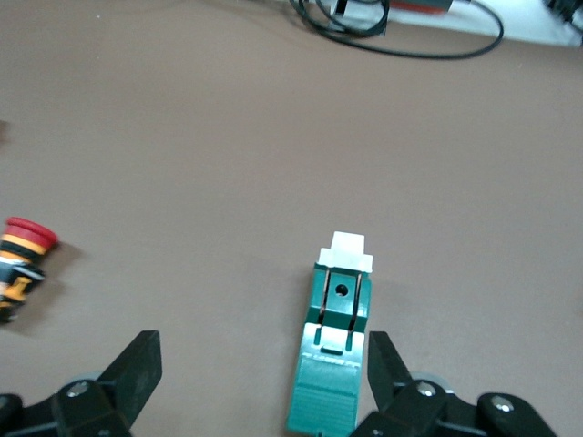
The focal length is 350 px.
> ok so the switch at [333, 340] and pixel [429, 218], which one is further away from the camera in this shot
pixel [429, 218]
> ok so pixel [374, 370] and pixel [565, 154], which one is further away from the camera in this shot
pixel [565, 154]
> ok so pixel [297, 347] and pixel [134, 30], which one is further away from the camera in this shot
pixel [134, 30]
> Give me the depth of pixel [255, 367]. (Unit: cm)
26.0cm
